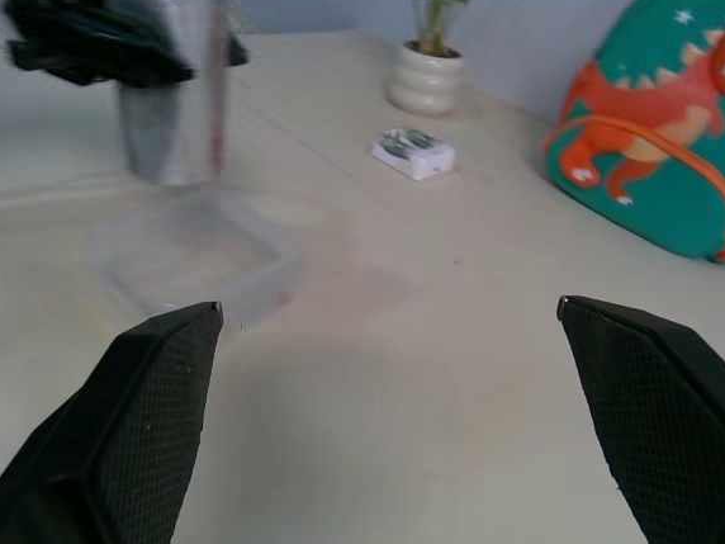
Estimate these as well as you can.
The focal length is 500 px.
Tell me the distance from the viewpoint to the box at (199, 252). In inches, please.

around 14.7 inches

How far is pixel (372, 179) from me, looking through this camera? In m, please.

around 0.515 meters

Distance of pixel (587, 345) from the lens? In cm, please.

around 9.3 centimeters

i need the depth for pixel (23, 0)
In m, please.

around 0.229 meters

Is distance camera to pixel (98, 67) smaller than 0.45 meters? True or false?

true

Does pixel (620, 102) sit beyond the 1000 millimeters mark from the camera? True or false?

false

